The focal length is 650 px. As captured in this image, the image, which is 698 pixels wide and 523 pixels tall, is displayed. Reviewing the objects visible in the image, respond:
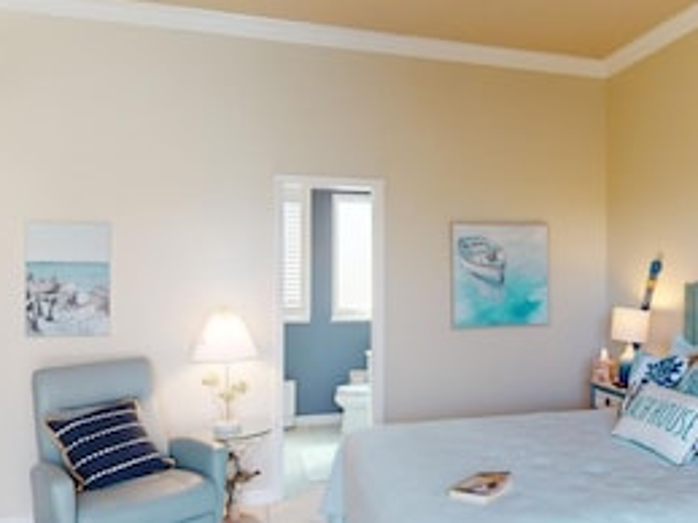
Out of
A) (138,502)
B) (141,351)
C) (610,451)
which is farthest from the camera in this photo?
(141,351)

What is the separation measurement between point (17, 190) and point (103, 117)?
2.07 feet

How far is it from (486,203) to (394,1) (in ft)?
5.01

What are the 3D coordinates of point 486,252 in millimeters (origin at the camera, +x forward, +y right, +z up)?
(4584, 1022, 64)

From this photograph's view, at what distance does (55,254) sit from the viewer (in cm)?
417

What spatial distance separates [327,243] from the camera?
6.56 metres

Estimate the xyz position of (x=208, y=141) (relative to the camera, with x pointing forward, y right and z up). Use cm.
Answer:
(433, -82, 75)

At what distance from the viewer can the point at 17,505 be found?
13.4 feet

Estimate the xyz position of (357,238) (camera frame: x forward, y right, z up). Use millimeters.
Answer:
(6651, 150, 224)

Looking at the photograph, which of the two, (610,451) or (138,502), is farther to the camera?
(138,502)

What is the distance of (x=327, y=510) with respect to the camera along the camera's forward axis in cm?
314

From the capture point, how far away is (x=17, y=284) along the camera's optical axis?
163 inches

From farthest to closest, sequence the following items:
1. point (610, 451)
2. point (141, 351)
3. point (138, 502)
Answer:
point (141, 351)
point (138, 502)
point (610, 451)

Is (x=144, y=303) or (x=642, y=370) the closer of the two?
(x=642, y=370)

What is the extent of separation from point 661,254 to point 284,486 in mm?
2967

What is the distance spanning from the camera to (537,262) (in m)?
4.64

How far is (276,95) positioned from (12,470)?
2694 mm

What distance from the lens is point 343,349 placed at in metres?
6.55

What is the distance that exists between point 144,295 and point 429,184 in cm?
197

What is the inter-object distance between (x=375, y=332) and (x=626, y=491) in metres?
2.47

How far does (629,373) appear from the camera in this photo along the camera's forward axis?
384 cm

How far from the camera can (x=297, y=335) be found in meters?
6.49

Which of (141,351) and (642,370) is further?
(141,351)
